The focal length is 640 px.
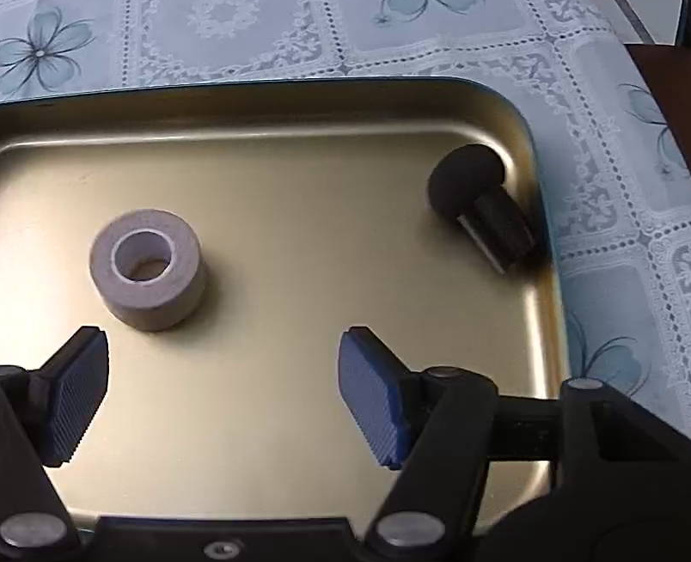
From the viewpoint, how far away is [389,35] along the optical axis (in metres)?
0.356

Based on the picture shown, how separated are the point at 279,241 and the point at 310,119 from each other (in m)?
0.067

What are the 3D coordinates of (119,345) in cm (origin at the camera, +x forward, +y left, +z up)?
(28.3, 10.3, -3.2)

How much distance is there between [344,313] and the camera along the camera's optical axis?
0.287 m

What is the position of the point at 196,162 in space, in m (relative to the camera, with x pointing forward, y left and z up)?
(0.321, 0.076, 0.061)

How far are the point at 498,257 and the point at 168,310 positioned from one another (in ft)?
0.475

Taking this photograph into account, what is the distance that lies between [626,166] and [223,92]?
0.214 meters

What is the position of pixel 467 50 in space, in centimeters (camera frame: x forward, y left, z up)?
(35.0, -7.4, 12.9)

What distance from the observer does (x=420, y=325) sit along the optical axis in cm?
28.4

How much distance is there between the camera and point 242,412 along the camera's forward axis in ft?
0.887

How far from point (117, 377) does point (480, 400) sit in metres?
0.221

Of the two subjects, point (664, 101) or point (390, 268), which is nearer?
point (390, 268)

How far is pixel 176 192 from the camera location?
1.033ft

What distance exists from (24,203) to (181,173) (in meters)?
0.090

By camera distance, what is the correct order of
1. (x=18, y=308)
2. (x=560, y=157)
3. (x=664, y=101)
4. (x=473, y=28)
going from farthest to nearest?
(x=664, y=101), (x=473, y=28), (x=560, y=157), (x=18, y=308)

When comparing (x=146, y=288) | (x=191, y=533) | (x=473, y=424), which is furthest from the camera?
(x=146, y=288)

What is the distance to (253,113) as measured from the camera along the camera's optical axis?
31.8cm

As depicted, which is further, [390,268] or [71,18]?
[71,18]

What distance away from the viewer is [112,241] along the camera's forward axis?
0.271 meters

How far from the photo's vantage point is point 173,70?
352 millimetres

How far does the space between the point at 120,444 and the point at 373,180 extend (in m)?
0.172

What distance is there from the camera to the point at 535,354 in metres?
0.271
